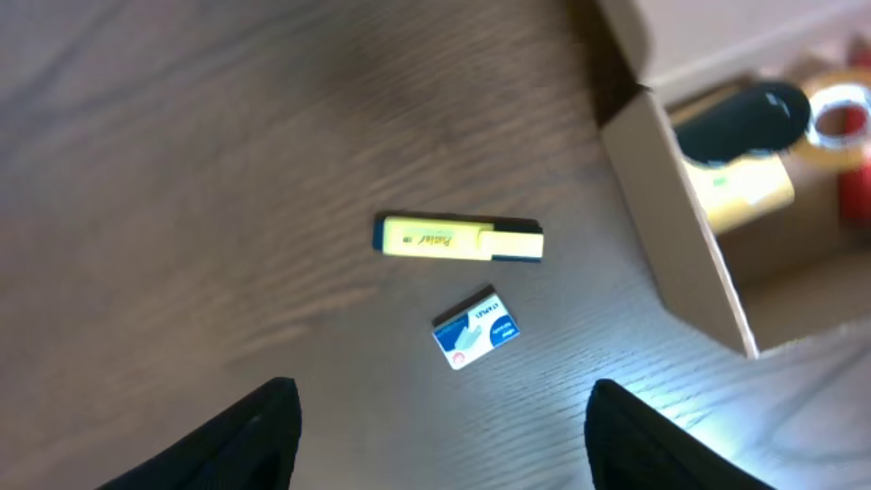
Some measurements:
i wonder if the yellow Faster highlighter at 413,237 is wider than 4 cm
nope

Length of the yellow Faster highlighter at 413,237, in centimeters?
about 11.5 cm

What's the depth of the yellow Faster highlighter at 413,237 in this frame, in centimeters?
about 30.4 cm

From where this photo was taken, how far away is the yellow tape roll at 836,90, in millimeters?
about 255 mm

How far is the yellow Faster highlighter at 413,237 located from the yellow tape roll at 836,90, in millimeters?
about 268 mm

